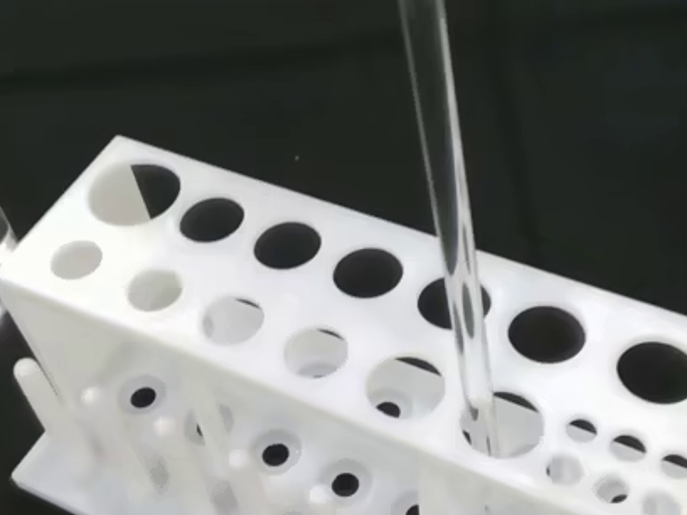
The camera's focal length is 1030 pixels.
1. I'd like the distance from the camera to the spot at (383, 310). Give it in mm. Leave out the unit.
301
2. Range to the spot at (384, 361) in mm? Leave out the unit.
292
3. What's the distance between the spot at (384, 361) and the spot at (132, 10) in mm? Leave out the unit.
340
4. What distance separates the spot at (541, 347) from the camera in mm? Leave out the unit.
396
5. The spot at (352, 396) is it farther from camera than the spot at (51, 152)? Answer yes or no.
no
